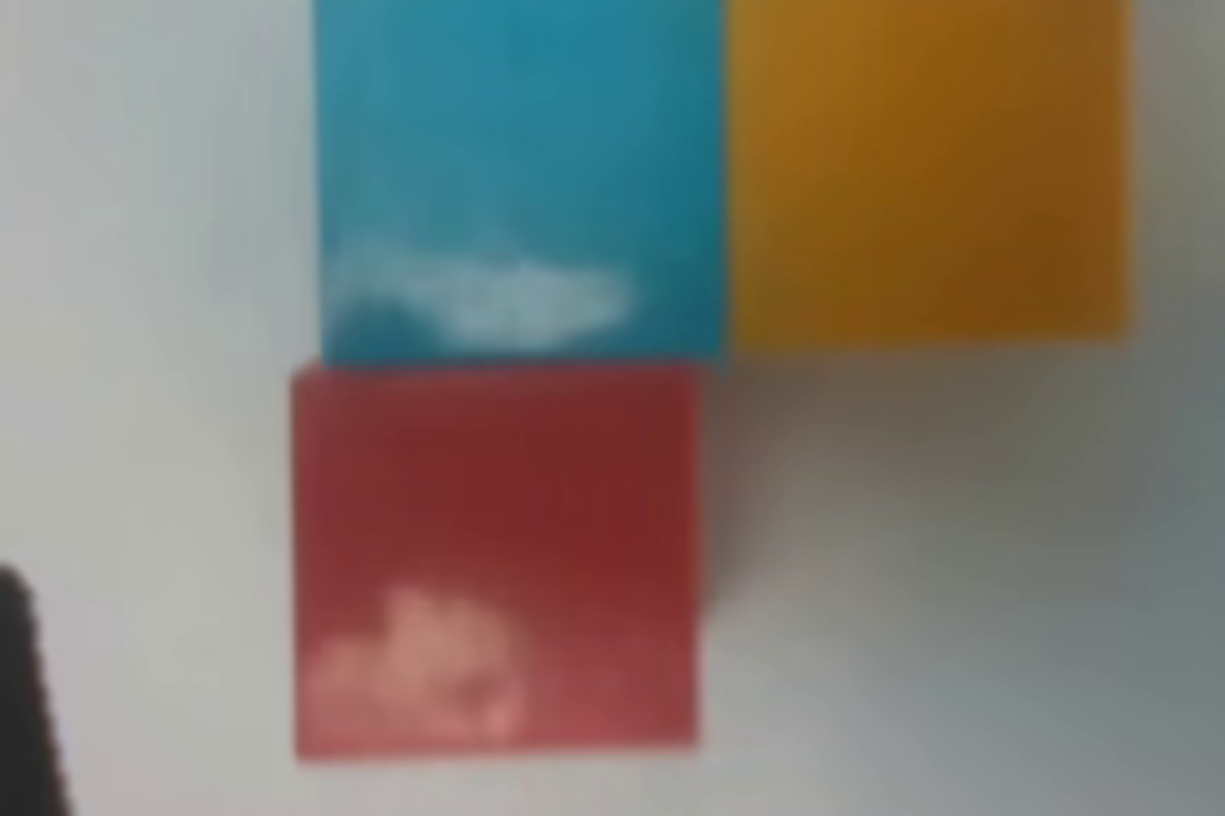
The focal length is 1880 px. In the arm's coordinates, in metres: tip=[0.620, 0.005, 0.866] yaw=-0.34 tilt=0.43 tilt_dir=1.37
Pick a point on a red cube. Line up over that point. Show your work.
Red cube: pixel (496, 561)
Going straight down, the gripper lands at: (767, 434)
Error right in the image ≈ -0.026 m
Error up in the image ≈ -0.007 m
Image right, in the arm's axes = (cos(yaw), sin(yaw)) = (cos(-0.34), sin(-0.34)) = (0.943, -0.333)
Image up, in the arm's axes = (-sin(yaw), cos(yaw)) = (0.333, 0.943)
Move = error right × image right + error up × image up = -0.026 × (0.943, -0.333) + (-0.007) × (0.333, 0.943) = (-0.027, 0.002) m
Goal = tip + move = (0.620, 0.005) + (-0.027, 0.002) = (0.593, 0.007) m
Distance to move = √((-0.027)² + 0.002²) = 0.027 m
Already lined up (within 0.02 m)? 0.027 ≥ 0.02, so no
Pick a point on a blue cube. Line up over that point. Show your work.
Blue cube: pixel (524, 165)
Going straight down, the gripper lands at: (767, 434)
Error right in the image ≈ -0.025 m
Error up in the image ≈ 0.031 m
Image right, in the arm's axes = (cos(yaw), sin(yaw)) = (cos(-0.34), sin(-0.34)) = (0.943, -0.333)
Image up, in the arm's axes = (-sin(yaw), cos(yaw)) = (0.333, 0.943)
Move = error right × image right + error up × image up = -0.025 × (0.943, -0.333) + 0.031 × (0.333, 0.943) = (-0.013, 0.038) m
Goal = tip + move = (0.620, 0.005) + (-0.013, 0.038) = (0.607, 0.043) m
Distance to move = √((-0.013)² + 0.038²) = 0.040 m
Already lined up (within 0.02 m)? 0.040 ≥ 0.02, so no
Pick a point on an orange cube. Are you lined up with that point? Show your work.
Orange cube: pixel (932, 146)
Going straight down, the gripper lands at: (767, 434)
Error right in the image ≈ 0.016 m
Error up in the image ≈ 0.033 m
Image right, in the arm's axes = (cos(yaw), sin(yaw)) = (cos(-0.34), sin(-0.34)) = (0.943, -0.333)
Image up, in the arm's axes = (-sin(yaw), cos(yaw)) = (0.333, 0.943)
Move = error right × image right + error up × image up = 0.016 × (0.943, -0.333) + 0.033 × (0.333, 0.943) = (0.026, 0.026) m
Goal = tip + move = (0.620, 0.005) + (0.026, 0.026) = (0.646, 0.031) m
Distance to move = √(0.026² + 0.026²) = 0.037 m
Lined up (within 0.02 m)? 0.037 ≥ 0.02, so no
